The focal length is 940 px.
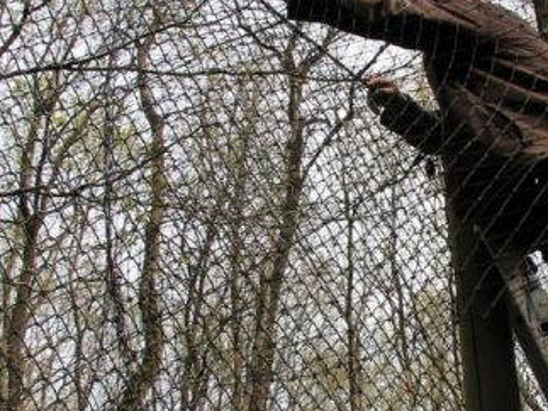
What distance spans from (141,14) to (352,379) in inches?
41.3

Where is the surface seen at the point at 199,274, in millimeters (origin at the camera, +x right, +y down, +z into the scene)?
(-171, 159, 2191)

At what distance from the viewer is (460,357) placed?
2374 mm

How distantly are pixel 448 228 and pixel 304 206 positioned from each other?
1.23 ft

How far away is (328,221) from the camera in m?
2.36

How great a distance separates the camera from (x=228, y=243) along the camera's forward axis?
224cm

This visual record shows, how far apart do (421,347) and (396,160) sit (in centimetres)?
50

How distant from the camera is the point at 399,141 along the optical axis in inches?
97.4

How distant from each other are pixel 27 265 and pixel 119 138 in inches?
14.6

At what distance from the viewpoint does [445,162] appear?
2352 mm

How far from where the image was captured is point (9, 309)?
6.78 ft

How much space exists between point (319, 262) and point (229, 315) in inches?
11.4

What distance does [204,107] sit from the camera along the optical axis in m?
2.27

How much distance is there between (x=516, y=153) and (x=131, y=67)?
0.92 m

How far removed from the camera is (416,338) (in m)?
2.44

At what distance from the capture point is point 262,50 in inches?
94.5

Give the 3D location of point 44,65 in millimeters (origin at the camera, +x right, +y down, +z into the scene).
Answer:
(-492, -302, 2089)

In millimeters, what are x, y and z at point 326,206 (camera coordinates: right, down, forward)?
(133, 2, 2350)
